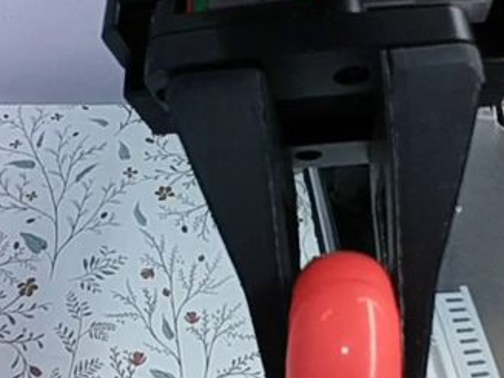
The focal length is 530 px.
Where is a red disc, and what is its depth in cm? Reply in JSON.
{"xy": [346, 367], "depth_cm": 8.3}
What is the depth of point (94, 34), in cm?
58.8
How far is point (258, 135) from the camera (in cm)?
10.4
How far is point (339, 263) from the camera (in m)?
0.094
